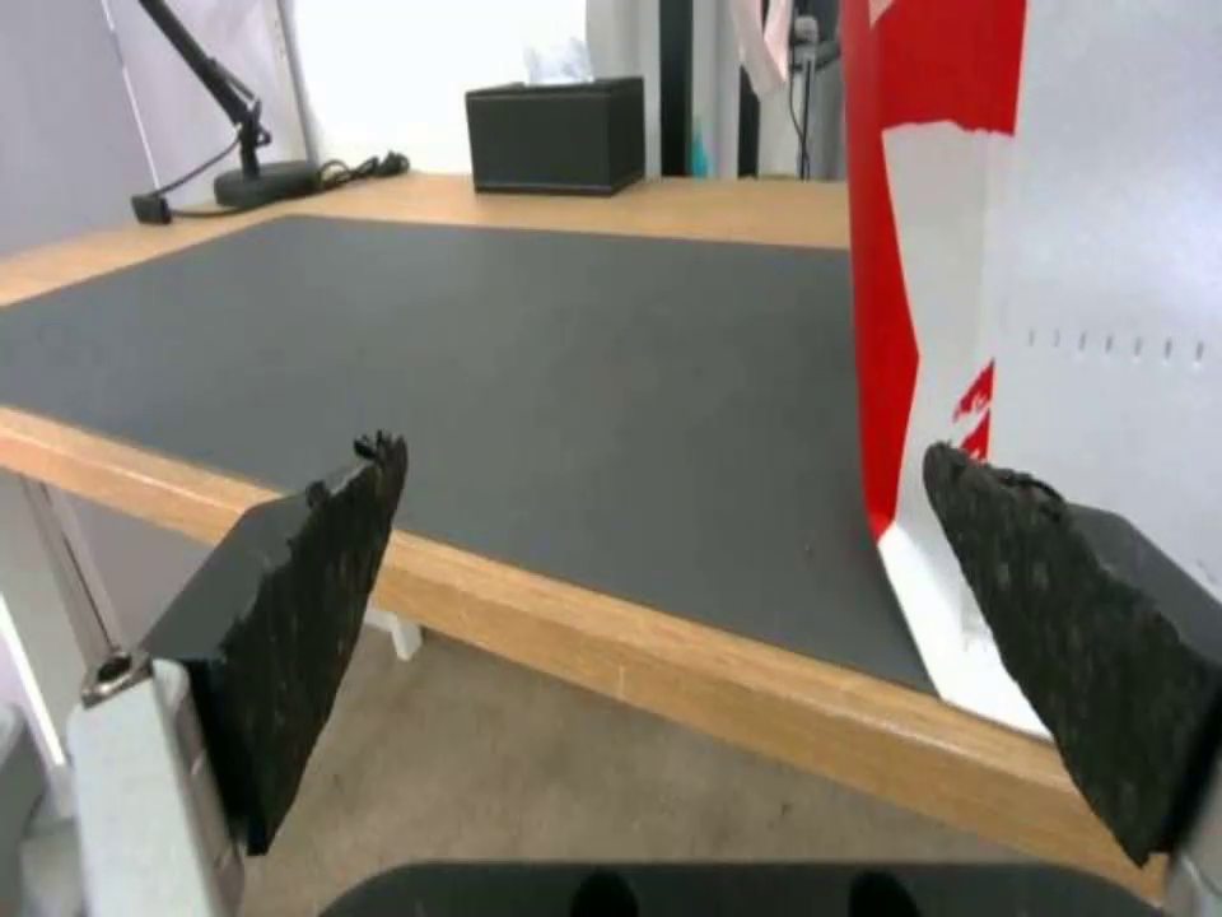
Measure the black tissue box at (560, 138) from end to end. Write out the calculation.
Real span ≈ 22.6 cm
Edge pixels: (471, 144), (644, 134)
Apparent span = √((644 - 471)² + (144 - 134)²) = 173 px
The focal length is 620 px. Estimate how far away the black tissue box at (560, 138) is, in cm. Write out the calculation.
Depth = focal length · real span / apparent span = 620 · 22.6 / 173 = 81.0 cm
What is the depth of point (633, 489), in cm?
31.3
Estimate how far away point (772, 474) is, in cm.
31.3
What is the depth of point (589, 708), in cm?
126.4
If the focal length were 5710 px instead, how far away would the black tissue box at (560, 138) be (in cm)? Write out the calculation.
Depth = focal length · real span / apparent span = 5710 · 22.6 / 173 = 745.9 cm
